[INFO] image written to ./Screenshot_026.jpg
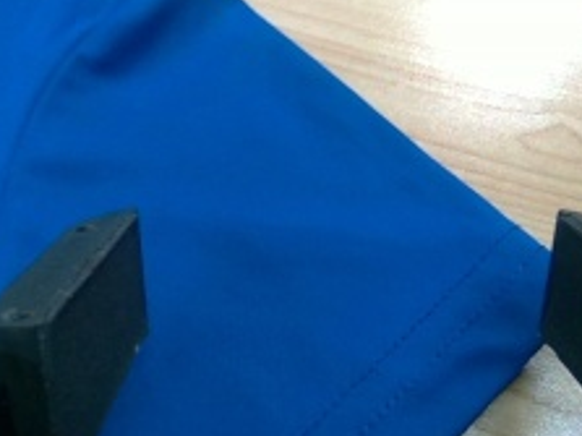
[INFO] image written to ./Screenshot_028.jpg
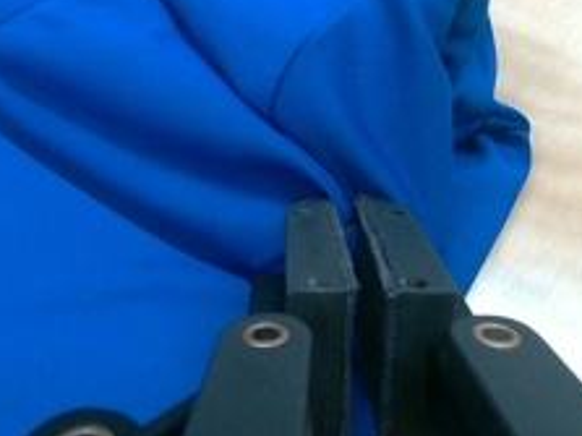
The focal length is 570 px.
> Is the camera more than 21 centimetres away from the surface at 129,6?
No.
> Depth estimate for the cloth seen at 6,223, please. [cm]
I'd say 10.8 centimetres.
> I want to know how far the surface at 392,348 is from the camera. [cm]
7.5 centimetres from the camera.
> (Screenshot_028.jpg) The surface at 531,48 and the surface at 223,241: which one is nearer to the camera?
The surface at 223,241 is closer to the camera.
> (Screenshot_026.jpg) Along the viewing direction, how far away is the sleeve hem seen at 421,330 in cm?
11.0 centimetres or so.
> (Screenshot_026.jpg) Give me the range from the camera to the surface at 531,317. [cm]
Maybe 11.2 centimetres.
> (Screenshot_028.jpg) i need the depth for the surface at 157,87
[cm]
Maybe 12.0 centimetres.
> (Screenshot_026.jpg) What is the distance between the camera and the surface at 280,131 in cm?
The surface at 280,131 sits about 13.4 centimetres away.
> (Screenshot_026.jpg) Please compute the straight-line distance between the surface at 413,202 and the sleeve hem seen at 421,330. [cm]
Straight line: 2.9 centimetres.
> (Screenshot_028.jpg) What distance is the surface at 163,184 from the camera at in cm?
I'd say 11.1 centimetres.
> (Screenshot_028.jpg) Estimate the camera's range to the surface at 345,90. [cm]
11.5 centimetres, roughly.
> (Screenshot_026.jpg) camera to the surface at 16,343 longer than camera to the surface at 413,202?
No.
